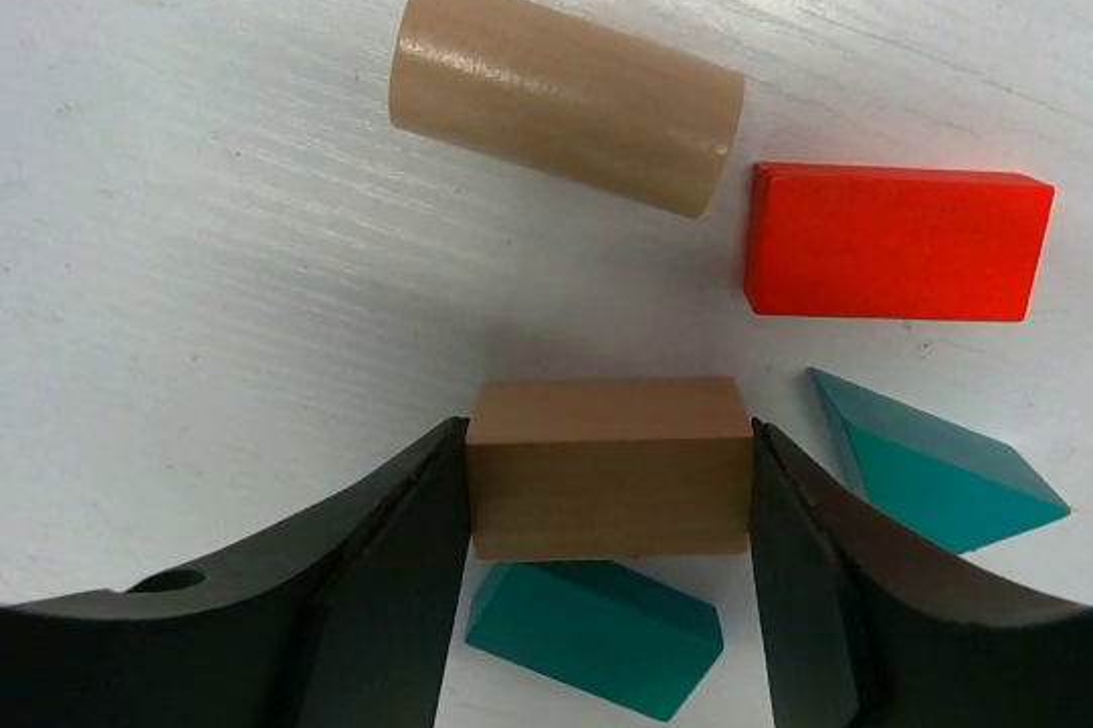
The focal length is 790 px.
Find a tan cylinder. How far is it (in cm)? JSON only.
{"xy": [506, 77], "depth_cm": 11.2}
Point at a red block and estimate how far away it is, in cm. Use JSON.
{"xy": [855, 241], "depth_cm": 13.5}
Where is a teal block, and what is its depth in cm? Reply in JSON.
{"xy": [594, 625], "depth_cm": 16.4}
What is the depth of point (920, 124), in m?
0.140
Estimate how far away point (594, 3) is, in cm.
13.0
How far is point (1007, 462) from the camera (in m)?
0.155
